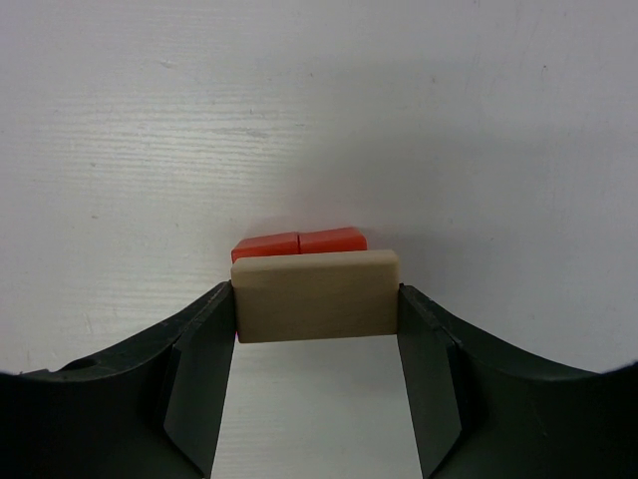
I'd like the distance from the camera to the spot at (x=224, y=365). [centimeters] 12.7 cm
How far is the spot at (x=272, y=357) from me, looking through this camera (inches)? 8.3 in
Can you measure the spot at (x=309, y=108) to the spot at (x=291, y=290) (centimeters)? 9.2 cm
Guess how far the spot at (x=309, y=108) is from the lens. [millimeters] 188 mm
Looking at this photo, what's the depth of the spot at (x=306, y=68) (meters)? 0.185 m
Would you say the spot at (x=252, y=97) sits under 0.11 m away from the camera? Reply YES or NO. NO
